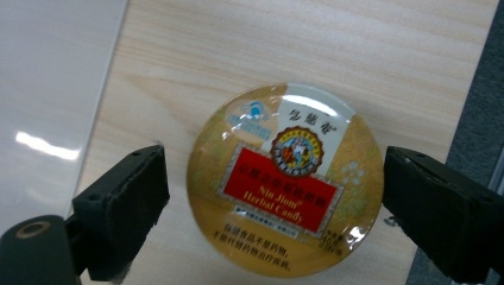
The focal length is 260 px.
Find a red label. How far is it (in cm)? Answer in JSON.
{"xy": [293, 198], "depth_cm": 9.2}
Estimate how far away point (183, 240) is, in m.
0.118
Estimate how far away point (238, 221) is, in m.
0.093
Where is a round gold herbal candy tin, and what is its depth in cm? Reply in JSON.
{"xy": [285, 168], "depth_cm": 9.1}
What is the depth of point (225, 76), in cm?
11.3
